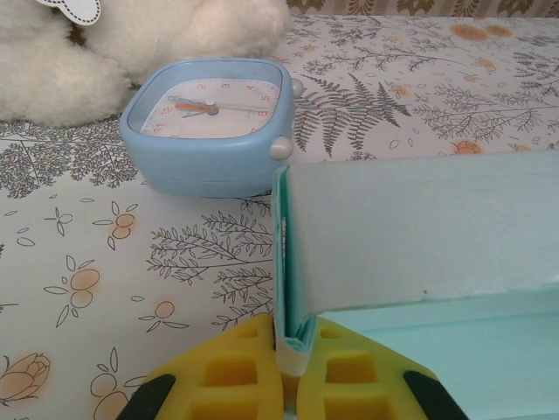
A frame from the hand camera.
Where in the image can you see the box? (419, 236)
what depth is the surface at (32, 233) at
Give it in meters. 0.177
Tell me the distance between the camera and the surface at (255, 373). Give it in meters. 0.072
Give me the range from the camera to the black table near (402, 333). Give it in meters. Not in the image.
